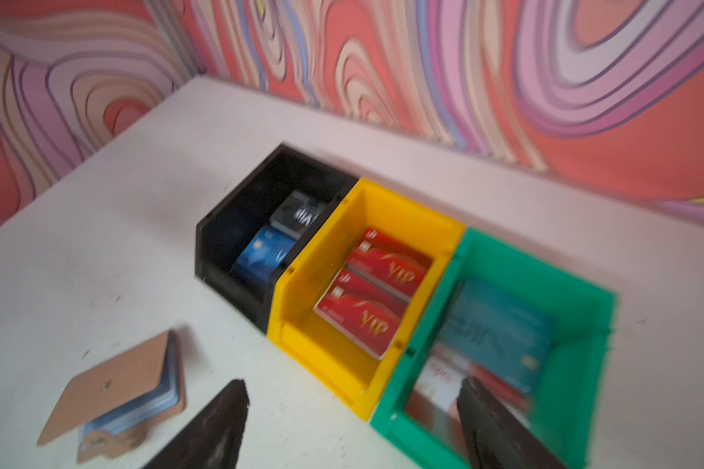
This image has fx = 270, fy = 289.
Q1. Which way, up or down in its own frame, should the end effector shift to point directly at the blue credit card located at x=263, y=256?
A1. down

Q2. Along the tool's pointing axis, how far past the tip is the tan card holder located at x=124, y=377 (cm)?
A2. 11.8

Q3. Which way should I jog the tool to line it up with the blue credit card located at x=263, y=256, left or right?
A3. left

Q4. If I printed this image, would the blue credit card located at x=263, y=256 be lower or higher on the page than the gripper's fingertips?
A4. Higher.

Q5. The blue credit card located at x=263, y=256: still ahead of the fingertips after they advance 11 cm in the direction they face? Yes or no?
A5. Yes.

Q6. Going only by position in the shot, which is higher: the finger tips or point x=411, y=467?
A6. The finger tips.

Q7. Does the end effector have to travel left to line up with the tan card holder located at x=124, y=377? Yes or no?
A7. Yes.

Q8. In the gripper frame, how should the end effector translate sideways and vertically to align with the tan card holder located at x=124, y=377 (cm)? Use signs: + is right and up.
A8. [-22.2, -14.4]

